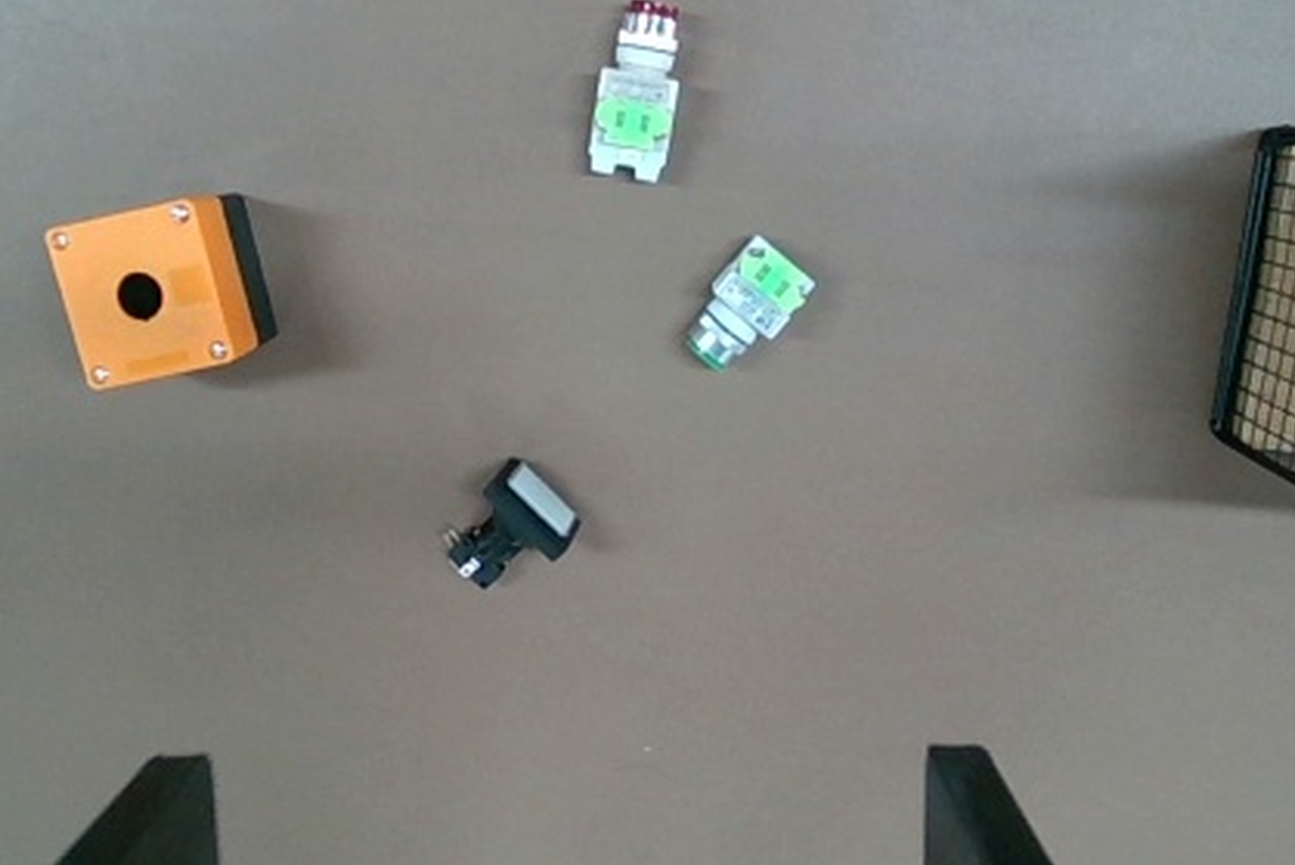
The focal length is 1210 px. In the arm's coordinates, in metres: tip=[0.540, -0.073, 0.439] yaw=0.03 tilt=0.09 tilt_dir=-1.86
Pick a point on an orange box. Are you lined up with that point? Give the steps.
Orange box: at (165, 296)
Spot straight below the gripper: (660, 288)
Error right in the image ≈ -0.225 m
Error up in the image ≈ 0.011 m
Image right, in the arm's axes = (cos(yaw), sin(yaw)) = (cos(0.03), sin(0.03)) = (1.000, 0.030)
Image up, in the arm's axes = (-sin(yaw), cos(yaw)) = (-0.030, 1.000)
Move = error right × image right + error up × image up = -0.225 × (1.000, 0.030) + 0.011 × (-0.030, 1.000) = (-0.225, 0.004) m
Goal = tip + move = (0.540, -0.073) + (-0.225, 0.004) = (0.315, -0.069) m
Distance to move = √((-0.225)² + 0.004²) = 0.225 m
Lined up (within 0.02 m)? 0.225 ≥ 0.02, so no
